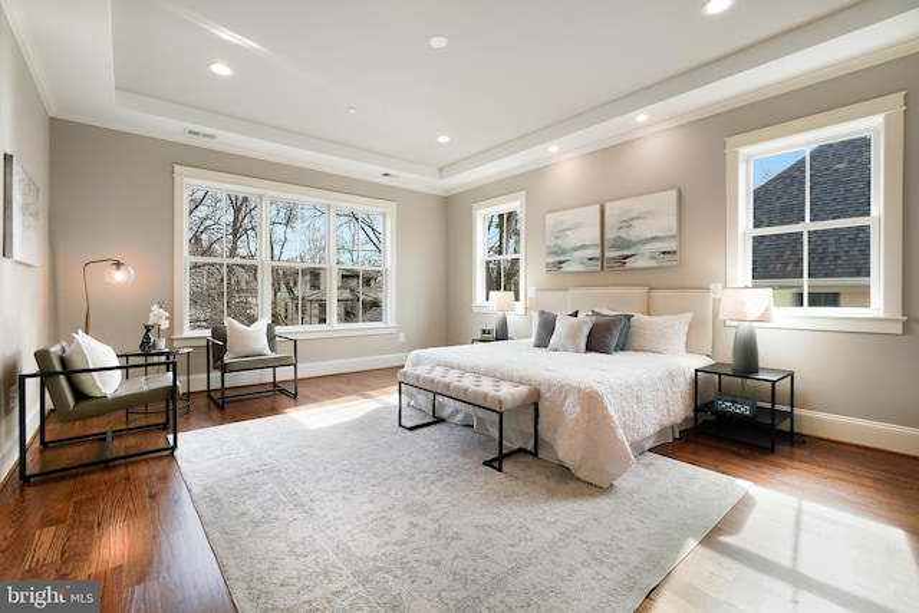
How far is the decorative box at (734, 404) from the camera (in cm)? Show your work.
Edge pixels: (712, 402), (757, 411)
Physical size ≈ 34.3 cm
Apparent size = √((757 - 712)² + (411 - 402)²) = 46 px
Focal length ≈ 420 px
Depth = focal length × physical size / apparent size = 420 × 34.3 / 46 = 313.2 cm
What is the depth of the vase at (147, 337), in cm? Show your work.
Edge pixels: (151, 324), (145, 352)
Physical size ≈ 25.9 cm
Apparent size = √((151 - 145)² + (352 - 324)²) = 29 px
Depth = focal length × physical size / apparent size = 420 × 25.9 / 29 = 375.1 cm
